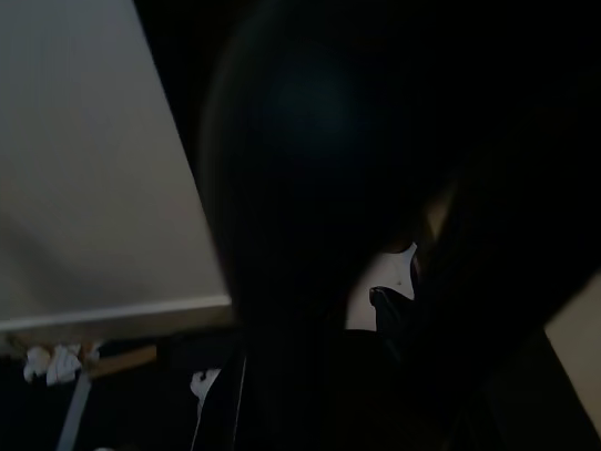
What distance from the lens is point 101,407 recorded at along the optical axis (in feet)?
2.68

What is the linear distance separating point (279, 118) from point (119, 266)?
77.2cm

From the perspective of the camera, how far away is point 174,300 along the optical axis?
0.84 meters

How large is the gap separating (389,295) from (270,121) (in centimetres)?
4.5

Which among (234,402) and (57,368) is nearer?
(234,402)

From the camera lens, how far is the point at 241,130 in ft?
0.28

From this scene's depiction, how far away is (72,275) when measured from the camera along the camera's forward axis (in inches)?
31.16

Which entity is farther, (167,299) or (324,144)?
(167,299)

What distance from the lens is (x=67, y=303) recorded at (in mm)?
833

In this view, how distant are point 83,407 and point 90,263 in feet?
0.91

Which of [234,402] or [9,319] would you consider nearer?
[234,402]

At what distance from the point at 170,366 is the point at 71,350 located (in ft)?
0.69

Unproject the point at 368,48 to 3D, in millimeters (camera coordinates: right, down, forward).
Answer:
(11, -29, 74)

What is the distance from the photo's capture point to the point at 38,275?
2.590 ft

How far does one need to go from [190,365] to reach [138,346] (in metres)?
0.13

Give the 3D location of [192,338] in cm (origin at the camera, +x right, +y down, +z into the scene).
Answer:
(-20.8, 21.6, 85.5)

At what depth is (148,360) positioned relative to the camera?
85.5cm

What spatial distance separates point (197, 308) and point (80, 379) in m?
0.27

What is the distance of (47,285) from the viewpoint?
31.69 inches

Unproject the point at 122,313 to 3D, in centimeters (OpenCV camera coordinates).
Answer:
(-33.8, 16.6, 84.6)

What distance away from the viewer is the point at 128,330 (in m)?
0.87
